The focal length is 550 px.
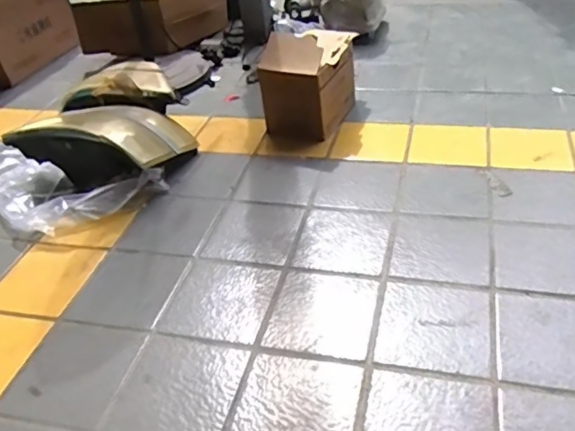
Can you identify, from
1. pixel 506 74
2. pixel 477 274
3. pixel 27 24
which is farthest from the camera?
pixel 27 24

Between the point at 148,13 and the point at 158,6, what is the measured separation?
0.041 metres

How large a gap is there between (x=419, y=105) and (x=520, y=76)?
0.349 meters

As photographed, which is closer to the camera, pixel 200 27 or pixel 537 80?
pixel 537 80

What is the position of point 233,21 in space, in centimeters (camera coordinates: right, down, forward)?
(-20.8, -75.3, 212.6)

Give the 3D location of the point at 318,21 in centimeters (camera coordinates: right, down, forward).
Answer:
(11.4, -70.8, 198.8)

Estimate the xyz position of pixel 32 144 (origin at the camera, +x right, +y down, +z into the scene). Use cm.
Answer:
(-64.9, -18.3, 143.0)

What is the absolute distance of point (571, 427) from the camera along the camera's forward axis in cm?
81.5

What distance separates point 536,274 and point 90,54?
5.356 feet

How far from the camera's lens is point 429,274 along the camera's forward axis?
1089 mm

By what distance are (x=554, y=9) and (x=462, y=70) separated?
57.4cm

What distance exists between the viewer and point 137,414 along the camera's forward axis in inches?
36.94

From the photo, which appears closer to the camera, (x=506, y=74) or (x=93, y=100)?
(x=93, y=100)

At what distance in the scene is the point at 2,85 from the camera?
6.429 feet

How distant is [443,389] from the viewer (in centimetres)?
88.8

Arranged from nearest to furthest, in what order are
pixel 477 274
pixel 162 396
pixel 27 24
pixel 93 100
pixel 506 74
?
pixel 162 396
pixel 477 274
pixel 93 100
pixel 506 74
pixel 27 24

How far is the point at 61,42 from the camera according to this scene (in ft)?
6.944

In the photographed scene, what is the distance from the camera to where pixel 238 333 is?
1.041 meters

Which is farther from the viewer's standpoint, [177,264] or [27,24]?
[27,24]

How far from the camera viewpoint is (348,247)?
116.2 centimetres

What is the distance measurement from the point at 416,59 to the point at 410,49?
0.314 feet

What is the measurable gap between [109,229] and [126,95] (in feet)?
1.293

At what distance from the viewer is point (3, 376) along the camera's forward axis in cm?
102.8
